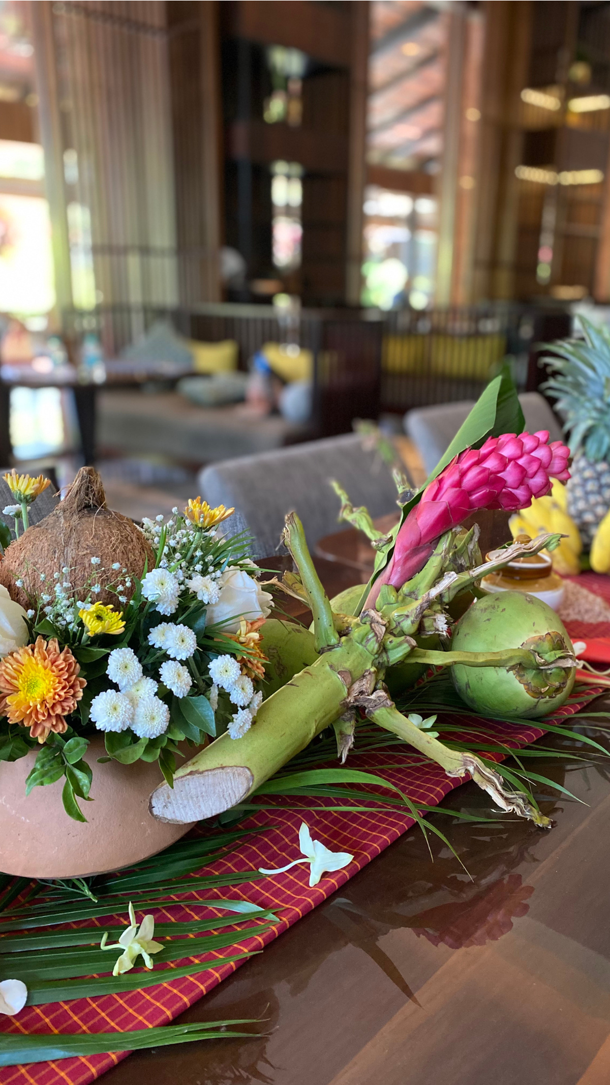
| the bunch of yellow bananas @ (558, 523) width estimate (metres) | 0.145 |
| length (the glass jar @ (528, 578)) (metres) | 0.096 |
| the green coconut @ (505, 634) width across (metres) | 0.120 |
